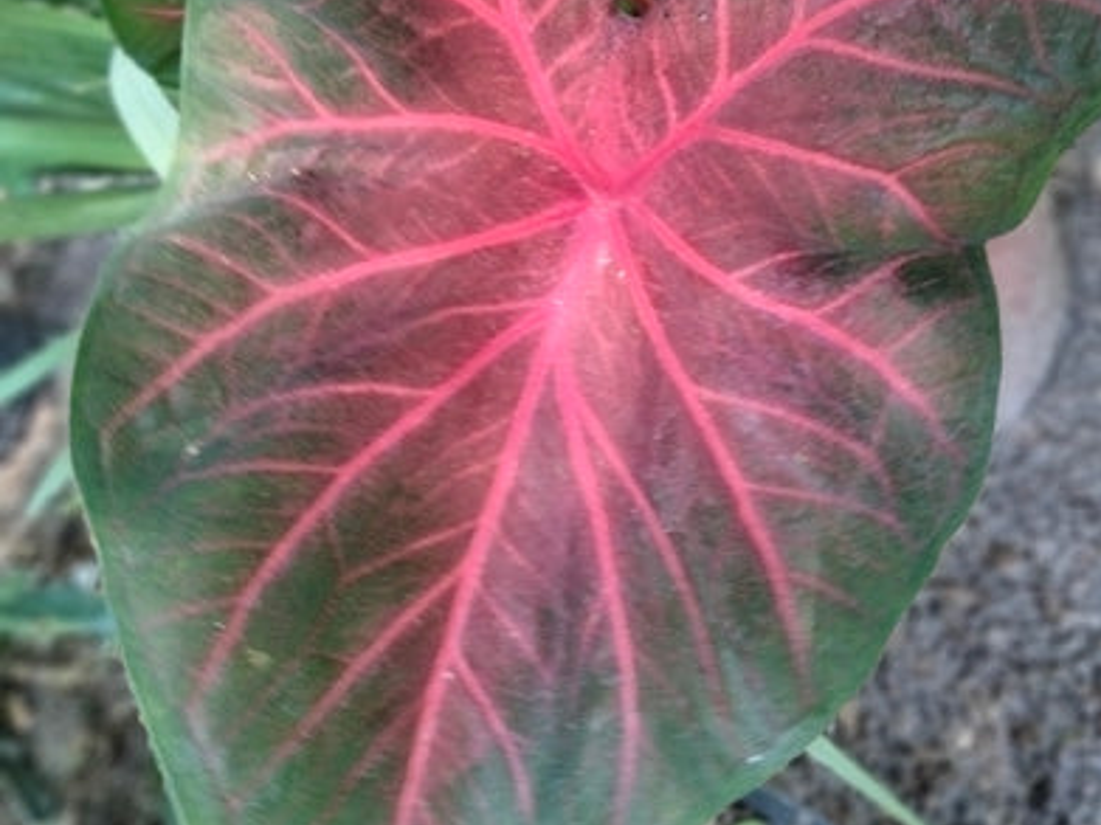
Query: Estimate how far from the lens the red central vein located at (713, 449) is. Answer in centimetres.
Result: 46.1
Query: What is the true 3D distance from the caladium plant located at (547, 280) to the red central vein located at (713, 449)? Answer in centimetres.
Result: 4.3
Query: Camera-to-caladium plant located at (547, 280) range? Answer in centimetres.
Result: 47.1
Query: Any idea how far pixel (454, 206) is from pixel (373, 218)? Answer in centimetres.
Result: 1.6
